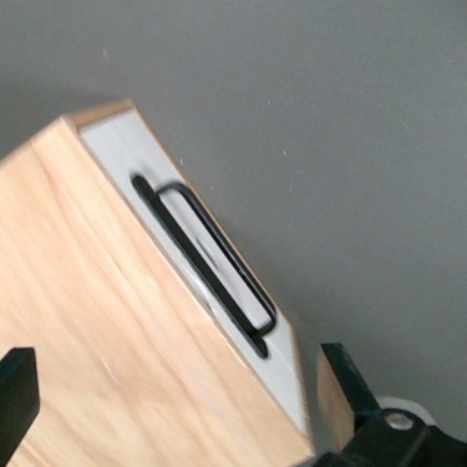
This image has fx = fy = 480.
My fingers vs the box @ <57, 339>: how far apart, left to right? (Unit: centimetres) Positive means right. -11.6
Tool tip moves 13 cm along its heading. Still short of the box @ <57, 339> afterwards? yes
